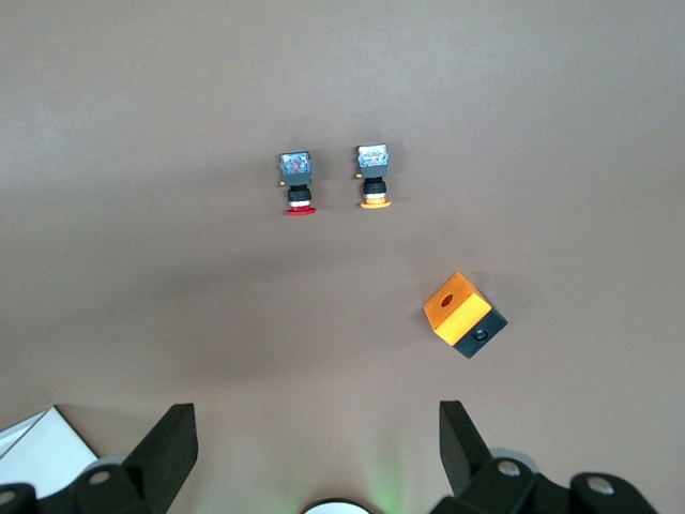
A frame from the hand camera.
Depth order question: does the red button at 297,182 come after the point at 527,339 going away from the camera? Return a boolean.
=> False
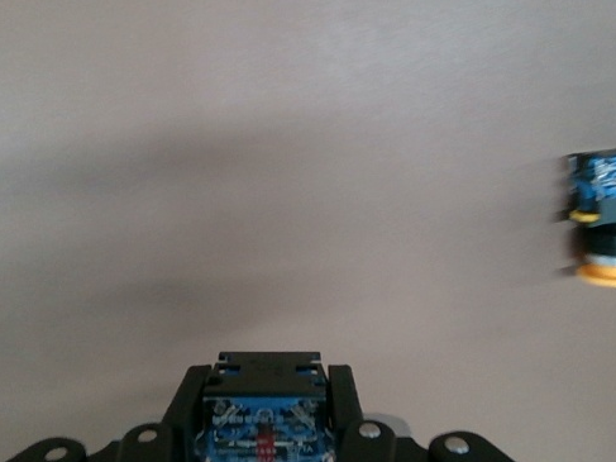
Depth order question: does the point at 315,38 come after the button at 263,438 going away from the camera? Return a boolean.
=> True
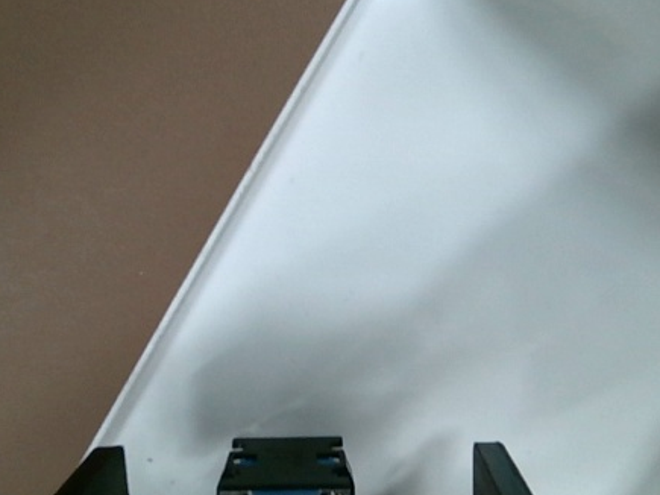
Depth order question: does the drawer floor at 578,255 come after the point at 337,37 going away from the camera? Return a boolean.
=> True
